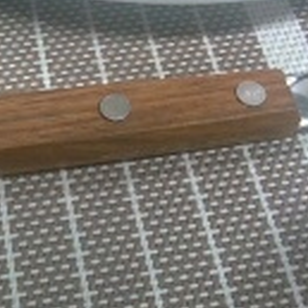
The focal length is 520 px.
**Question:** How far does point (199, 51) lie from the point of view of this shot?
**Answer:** 126 mm

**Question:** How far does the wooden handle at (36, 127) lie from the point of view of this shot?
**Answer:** 97 mm

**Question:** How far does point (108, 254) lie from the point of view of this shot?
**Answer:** 98 mm

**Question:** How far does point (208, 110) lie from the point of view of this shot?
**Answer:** 106 mm

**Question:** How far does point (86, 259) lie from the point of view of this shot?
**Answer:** 97 mm

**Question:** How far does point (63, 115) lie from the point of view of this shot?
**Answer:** 99 mm

